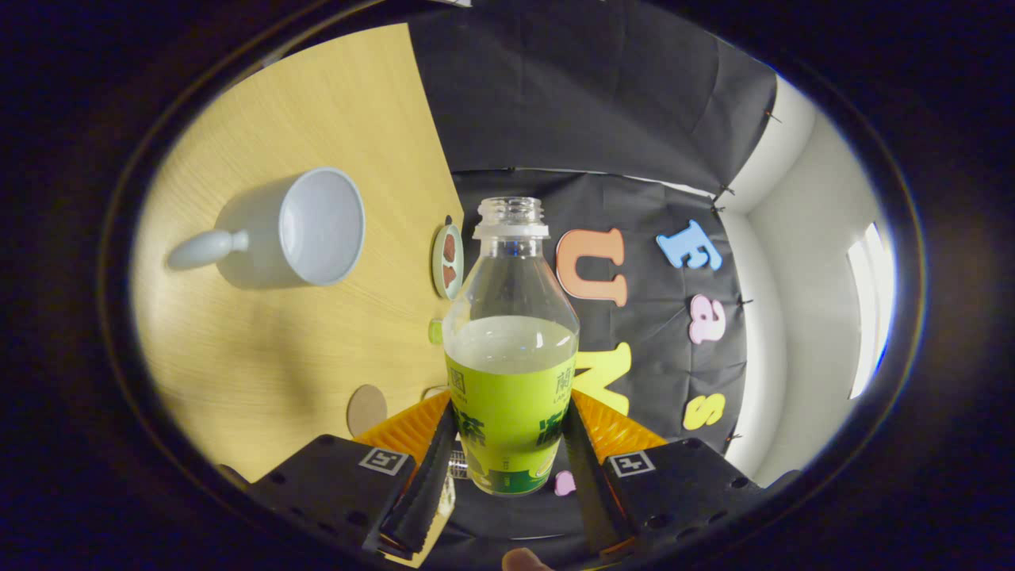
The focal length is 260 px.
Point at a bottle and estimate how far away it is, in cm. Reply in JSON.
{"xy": [509, 327], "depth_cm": 9.2}
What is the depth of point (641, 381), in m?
0.79
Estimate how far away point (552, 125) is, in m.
0.77
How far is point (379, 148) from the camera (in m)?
0.26
